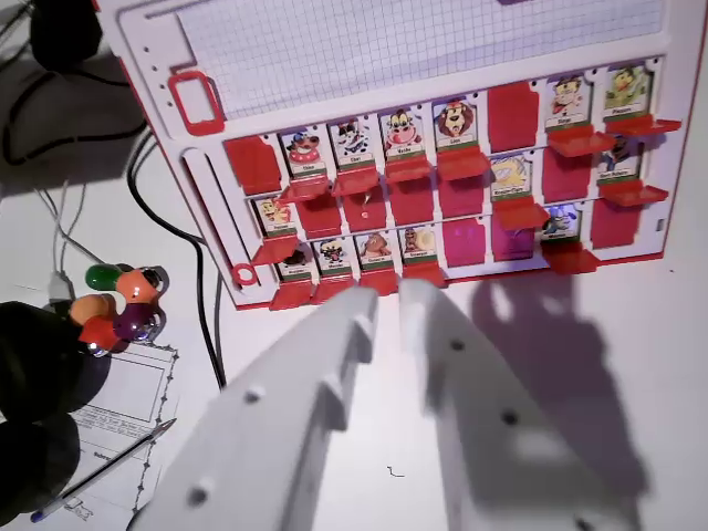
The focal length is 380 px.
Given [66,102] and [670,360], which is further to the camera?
[66,102]

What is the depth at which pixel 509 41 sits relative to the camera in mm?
202

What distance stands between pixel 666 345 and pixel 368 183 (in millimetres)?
222

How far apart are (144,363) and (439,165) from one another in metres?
0.280

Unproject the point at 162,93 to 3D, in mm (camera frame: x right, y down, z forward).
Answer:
(-112, -92, 223)

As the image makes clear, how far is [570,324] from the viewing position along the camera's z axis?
0.265 m

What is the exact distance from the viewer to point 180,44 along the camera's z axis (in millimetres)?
210

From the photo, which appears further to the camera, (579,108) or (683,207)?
(683,207)

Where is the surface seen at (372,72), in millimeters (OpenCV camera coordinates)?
(9, -100, 214)

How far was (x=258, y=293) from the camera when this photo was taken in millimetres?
297

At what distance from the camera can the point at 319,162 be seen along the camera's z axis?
0.808 ft

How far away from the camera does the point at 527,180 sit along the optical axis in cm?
24.0

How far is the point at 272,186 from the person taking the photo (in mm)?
248

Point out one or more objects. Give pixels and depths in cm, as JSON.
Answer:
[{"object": "pen", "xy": [105, 469], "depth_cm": 30.1}, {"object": "printed sheet", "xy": [126, 404], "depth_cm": 31.1}, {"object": "red-and-white game board", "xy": [422, 66], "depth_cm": 21.1}]

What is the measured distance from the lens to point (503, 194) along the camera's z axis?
246 mm

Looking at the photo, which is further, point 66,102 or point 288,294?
point 66,102

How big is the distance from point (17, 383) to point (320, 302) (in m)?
0.218

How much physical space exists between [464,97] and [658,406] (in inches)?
9.03
